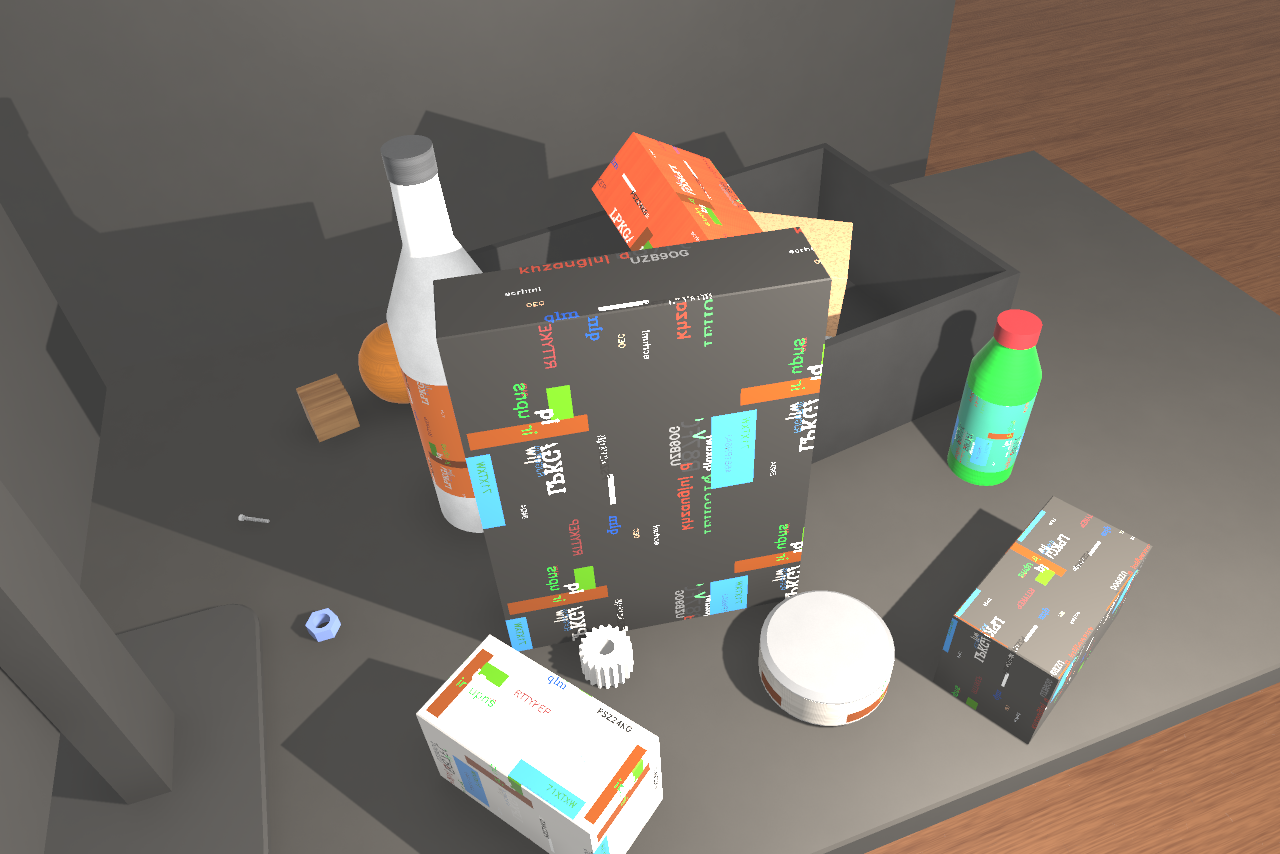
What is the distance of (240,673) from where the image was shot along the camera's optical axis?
0.630 metres

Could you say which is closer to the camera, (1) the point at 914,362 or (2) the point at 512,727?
(2) the point at 512,727

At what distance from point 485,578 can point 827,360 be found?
0.299 meters

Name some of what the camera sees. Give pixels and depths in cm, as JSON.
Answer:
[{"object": "can", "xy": [825, 657], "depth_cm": 59.0}, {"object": "box", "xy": [543, 753], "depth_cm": 50.8}]

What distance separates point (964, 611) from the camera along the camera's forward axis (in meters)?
0.562

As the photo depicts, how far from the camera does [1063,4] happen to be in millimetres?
3060

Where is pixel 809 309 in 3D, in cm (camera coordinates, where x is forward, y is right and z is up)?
(49.0, 8.9, 6.1)

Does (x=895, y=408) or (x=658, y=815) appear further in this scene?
(x=895, y=408)

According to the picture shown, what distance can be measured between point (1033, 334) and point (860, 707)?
281 mm

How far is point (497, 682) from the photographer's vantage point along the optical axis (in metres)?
0.542

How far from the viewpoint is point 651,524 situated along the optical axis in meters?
0.581

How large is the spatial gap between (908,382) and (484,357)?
41.0cm

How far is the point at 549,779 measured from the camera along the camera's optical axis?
0.497 metres

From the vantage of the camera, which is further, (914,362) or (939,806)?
(914,362)

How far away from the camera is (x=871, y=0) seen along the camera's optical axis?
1.162 metres

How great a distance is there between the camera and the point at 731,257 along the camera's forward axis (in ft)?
1.633

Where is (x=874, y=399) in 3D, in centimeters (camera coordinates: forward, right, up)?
(74.8, 18.7, 2.2)

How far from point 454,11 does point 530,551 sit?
26.95 inches
